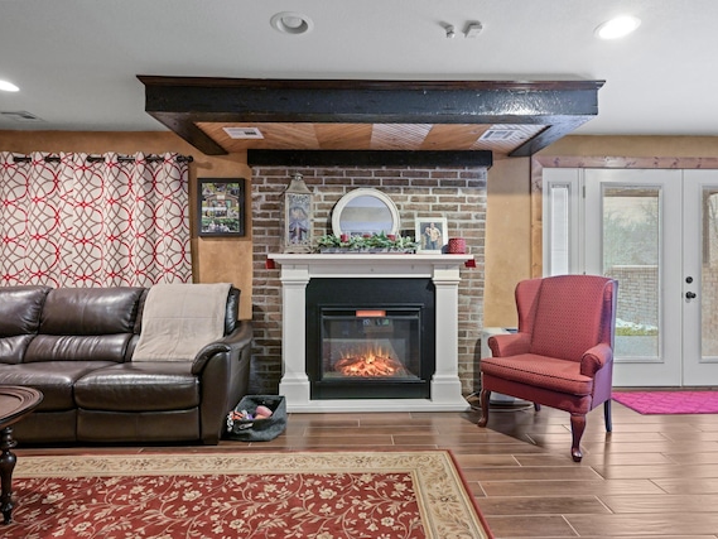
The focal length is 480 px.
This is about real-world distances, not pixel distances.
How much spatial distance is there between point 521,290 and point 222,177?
2577mm

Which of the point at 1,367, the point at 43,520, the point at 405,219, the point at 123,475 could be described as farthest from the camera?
the point at 405,219

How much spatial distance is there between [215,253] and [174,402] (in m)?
1.51

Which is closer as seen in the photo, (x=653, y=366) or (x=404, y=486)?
(x=404, y=486)

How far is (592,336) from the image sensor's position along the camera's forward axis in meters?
3.09

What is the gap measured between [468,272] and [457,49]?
1.96 metres

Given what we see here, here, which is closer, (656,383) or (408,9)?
(408,9)

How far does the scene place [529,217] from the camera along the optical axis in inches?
159

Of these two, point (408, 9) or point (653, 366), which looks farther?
point (653, 366)

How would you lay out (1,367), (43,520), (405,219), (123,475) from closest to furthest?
(43,520)
(123,475)
(1,367)
(405,219)

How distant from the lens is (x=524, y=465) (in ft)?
8.45

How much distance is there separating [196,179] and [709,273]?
453 centimetres

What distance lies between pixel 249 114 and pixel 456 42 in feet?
4.12

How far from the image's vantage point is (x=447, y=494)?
7.29 feet

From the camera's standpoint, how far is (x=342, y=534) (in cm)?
193

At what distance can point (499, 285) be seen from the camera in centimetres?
408

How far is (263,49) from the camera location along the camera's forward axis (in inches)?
96.7

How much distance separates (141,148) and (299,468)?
2.93 metres

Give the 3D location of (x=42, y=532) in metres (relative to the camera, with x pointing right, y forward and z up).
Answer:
(-1.29, 1.96, -1.07)

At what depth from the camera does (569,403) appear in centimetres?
274

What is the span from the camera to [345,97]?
2848 mm

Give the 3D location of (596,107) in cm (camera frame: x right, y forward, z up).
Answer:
(145, 287, 99)

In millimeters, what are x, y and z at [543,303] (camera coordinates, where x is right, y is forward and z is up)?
(1340, 3427, -248)
